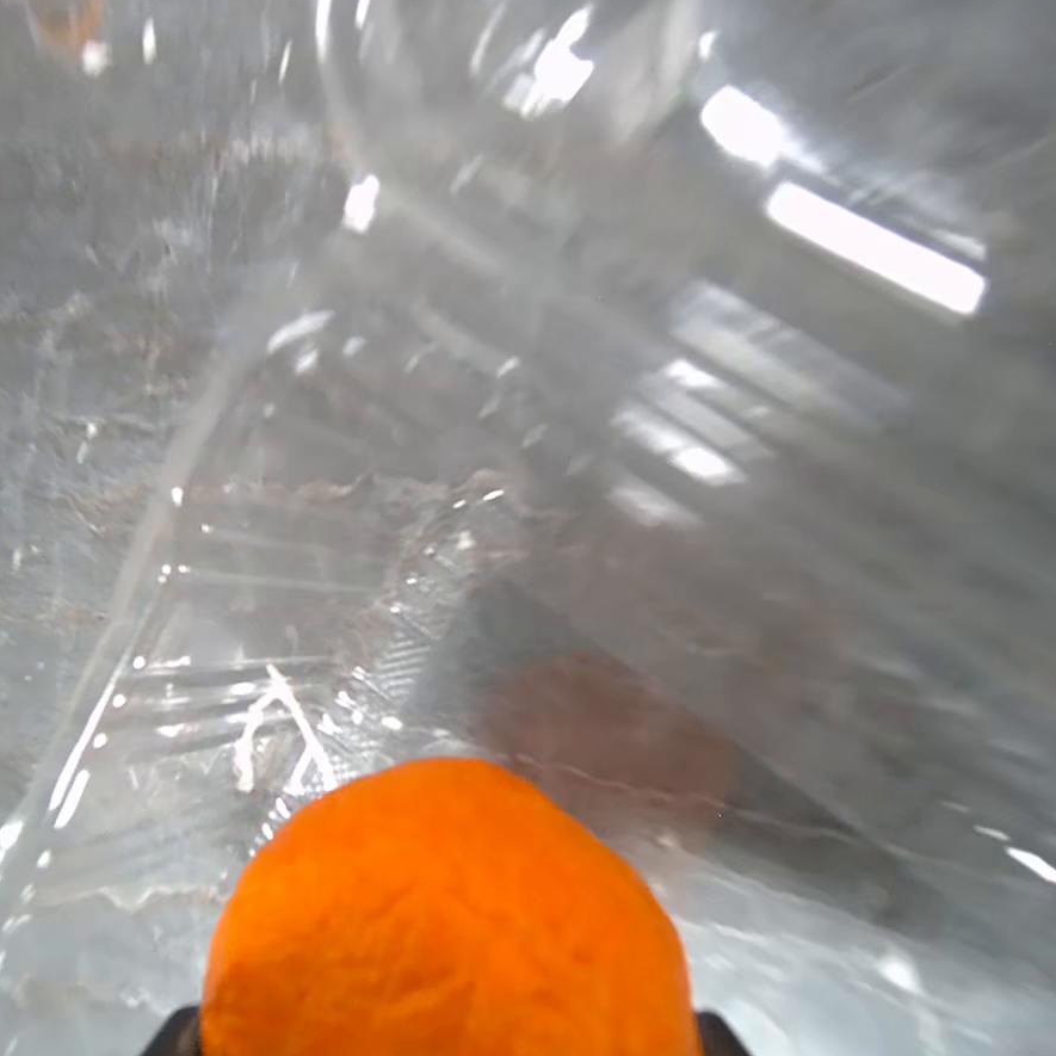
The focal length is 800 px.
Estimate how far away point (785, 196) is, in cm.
12.3
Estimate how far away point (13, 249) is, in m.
0.174
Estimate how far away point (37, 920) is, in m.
0.176
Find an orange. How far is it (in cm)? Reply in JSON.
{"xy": [451, 1049], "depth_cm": 7.0}
